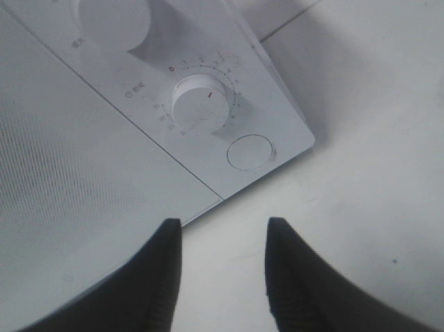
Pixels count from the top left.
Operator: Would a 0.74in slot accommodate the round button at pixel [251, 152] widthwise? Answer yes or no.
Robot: no
